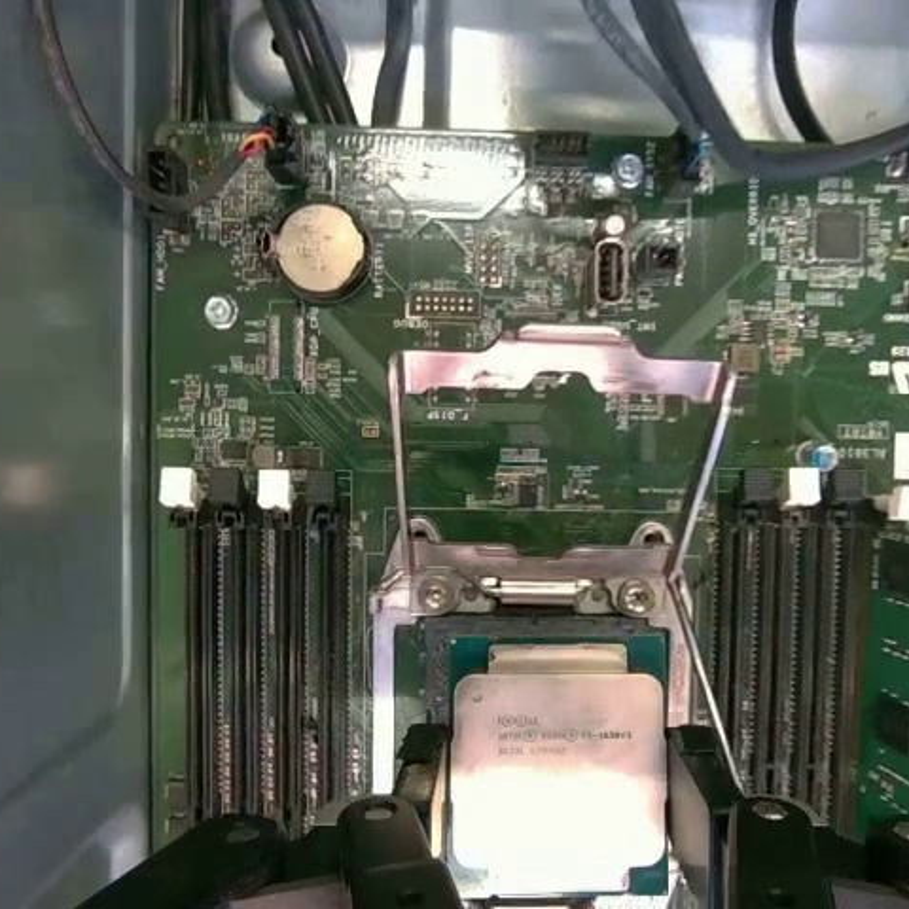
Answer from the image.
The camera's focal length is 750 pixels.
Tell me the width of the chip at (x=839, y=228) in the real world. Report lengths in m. About 0.012 m.
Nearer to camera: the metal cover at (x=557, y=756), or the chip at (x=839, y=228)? The metal cover.
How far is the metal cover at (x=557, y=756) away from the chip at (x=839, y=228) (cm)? About 13.8 cm.
